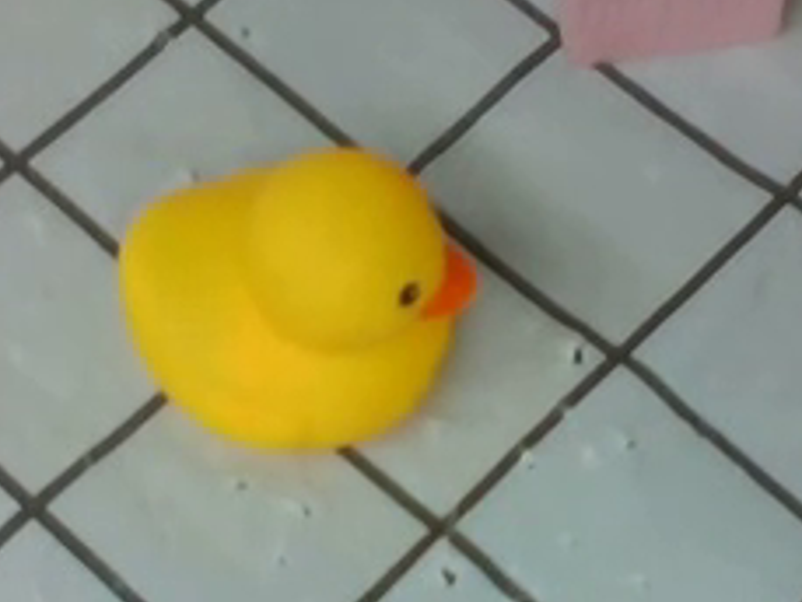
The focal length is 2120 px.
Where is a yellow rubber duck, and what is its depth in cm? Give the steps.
Position in the image: (299, 288)
Edge pixels: (140, 353), (467, 259)
Span in pixels = √((467 - 140)² + (353 - 259)²) = 340 px
Actual span ≈ 5.1 cm
Distance from the camera = focal length × actual span / span in pixels = 2120 × 5.1 / 340 = 31.8 cm
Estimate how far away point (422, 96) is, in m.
0.348
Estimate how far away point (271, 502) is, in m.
0.321
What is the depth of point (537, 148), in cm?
34.4
